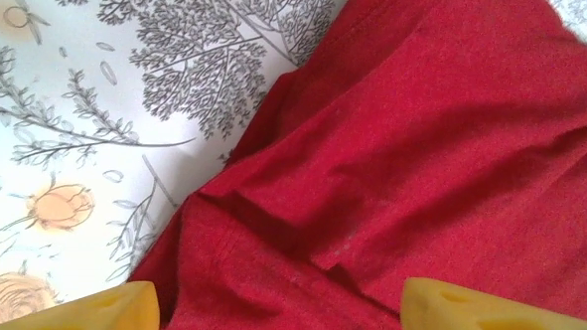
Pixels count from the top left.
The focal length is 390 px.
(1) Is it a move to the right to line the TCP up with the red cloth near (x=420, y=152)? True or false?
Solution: true
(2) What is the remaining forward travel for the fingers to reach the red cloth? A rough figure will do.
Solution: Approximately 12 centimetres.
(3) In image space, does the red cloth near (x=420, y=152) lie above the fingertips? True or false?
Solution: True.
